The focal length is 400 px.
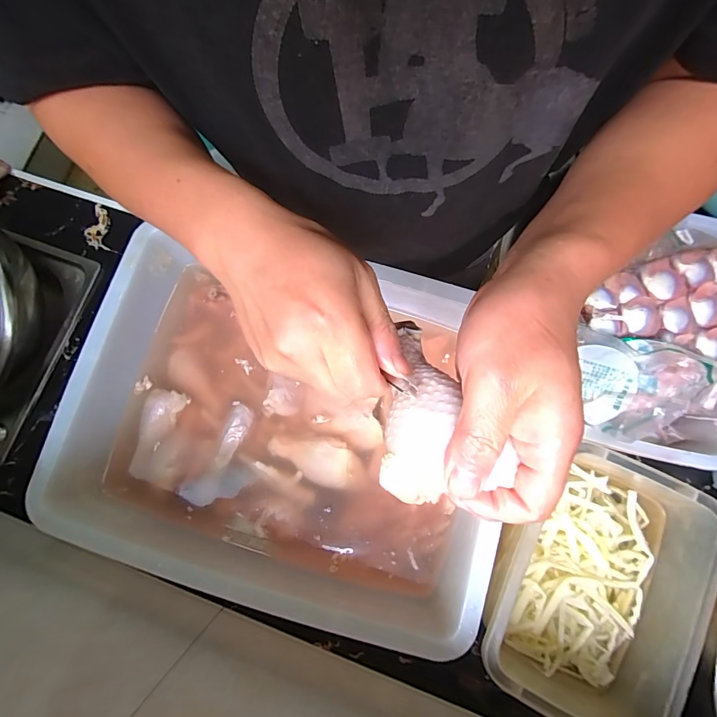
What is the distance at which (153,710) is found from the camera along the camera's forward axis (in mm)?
298

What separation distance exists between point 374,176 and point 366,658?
51.1 cm

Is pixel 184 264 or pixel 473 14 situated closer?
pixel 473 14

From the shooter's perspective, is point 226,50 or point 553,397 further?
point 226,50

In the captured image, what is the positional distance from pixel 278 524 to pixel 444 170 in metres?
0.43

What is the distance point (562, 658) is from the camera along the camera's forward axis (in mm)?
426

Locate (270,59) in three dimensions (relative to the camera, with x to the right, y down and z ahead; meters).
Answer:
(-0.046, -0.157, 0.207)

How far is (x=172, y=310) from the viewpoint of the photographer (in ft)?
1.81

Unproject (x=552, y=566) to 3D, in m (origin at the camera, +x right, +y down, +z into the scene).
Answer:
(0.223, 0.239, 0.455)

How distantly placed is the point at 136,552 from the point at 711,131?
2.158 ft

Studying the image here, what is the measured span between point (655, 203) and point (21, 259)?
2.629 feet

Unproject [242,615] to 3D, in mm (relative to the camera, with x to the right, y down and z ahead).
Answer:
(-133, 296, 456)

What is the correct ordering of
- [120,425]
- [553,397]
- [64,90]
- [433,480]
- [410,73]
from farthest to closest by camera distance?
[120,425] → [64,90] → [410,73] → [433,480] → [553,397]

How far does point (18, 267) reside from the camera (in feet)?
2.00

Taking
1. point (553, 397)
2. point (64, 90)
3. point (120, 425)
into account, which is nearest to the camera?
point (553, 397)

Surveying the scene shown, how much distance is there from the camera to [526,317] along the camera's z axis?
178 millimetres

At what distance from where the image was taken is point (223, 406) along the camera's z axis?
0.53 metres

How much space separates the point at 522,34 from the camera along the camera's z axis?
190 millimetres

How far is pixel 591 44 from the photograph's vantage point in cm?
19.7

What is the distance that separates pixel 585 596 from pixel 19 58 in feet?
2.18

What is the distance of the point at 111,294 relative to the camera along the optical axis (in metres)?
0.47

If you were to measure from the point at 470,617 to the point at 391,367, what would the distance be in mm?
317
